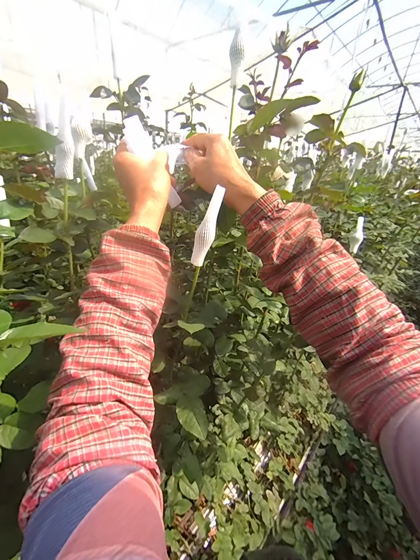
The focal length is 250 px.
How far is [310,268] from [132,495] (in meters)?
0.270

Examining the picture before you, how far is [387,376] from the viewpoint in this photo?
9.52 inches

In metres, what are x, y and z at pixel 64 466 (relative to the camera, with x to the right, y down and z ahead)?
(-0.107, 0.138, 0.185)

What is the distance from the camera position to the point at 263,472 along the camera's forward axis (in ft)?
3.362

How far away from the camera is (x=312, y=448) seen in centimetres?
116.5

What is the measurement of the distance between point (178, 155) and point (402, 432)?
428 millimetres

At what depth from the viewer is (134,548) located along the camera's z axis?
0.507 ft

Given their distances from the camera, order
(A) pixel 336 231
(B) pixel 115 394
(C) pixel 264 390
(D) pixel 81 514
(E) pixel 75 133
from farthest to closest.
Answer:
(A) pixel 336 231 → (C) pixel 264 390 → (E) pixel 75 133 → (B) pixel 115 394 → (D) pixel 81 514

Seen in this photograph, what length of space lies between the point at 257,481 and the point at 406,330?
105.5 cm

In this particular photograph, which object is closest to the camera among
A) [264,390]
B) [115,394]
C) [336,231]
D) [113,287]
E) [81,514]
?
[81,514]

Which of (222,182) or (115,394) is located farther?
(222,182)

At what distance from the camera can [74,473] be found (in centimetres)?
18.5

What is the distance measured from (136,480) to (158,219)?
276 millimetres

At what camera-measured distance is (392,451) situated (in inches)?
8.74

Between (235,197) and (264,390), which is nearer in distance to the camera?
(235,197)

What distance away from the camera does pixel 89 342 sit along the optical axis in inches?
9.76

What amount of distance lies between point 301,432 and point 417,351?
1107 millimetres

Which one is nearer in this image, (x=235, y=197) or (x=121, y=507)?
(x=121, y=507)

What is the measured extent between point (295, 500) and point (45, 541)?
1139 millimetres

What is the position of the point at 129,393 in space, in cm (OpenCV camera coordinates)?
(-8.0, 11.3, 25.1)

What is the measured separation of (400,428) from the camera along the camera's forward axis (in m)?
0.218

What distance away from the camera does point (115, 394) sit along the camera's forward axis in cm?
23.0

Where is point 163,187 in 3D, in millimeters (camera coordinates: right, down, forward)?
(-64, -127, 346)
